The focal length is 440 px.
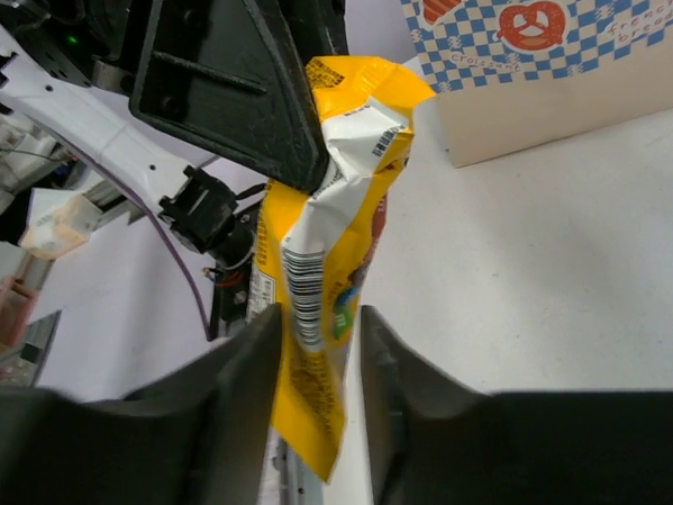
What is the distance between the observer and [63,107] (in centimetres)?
45.2

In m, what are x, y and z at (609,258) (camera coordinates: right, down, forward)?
(0.234, 0.005, 0.372)

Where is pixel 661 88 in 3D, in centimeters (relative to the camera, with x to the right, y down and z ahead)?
(30.5, -15.4, 41.1)

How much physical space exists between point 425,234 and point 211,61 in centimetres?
38.4

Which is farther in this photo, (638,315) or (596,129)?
(596,129)

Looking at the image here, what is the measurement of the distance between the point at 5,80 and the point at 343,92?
1.501 feet

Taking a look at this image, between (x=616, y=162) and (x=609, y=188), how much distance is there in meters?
0.032

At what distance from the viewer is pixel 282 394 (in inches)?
6.09

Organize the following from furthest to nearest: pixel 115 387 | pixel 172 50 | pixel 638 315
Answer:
pixel 115 387, pixel 638 315, pixel 172 50

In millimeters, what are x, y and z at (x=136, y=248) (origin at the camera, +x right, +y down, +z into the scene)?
(-379, -8, 834)

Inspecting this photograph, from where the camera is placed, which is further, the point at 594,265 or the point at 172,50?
the point at 594,265

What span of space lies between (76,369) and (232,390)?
75.3cm

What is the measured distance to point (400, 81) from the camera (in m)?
0.121

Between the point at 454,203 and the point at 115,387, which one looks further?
the point at 115,387

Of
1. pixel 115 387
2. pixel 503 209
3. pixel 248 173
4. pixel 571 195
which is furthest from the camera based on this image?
pixel 248 173

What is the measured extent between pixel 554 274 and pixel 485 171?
0.161 metres

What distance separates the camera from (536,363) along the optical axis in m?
0.351

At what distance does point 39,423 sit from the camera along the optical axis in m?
0.033

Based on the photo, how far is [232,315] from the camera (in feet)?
1.867

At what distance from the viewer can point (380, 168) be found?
0.119 meters

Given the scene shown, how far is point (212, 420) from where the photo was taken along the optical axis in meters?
0.066

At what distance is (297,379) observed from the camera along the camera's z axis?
0.500ft

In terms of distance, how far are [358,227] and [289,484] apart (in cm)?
35.3
